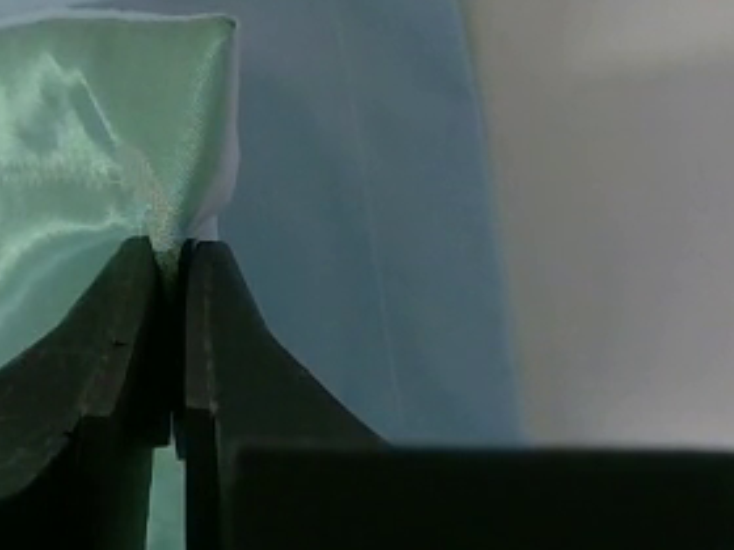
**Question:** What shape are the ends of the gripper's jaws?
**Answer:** Tapered, narrowing toward the tips.

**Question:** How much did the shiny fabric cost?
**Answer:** Can't tell from the photo.

**Question:** How much distance separates the camera from the spot at pixel x=551, y=362? A rough figure will do.
**Answer:** 24 centimeters.

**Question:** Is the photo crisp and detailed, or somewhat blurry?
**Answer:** Somewhat blurry.

**Question:** Compute the depth of the blue cloth near x=352, y=35 in camera coordinates. A rough figure will do.
**Answer:** 24 centimeters.

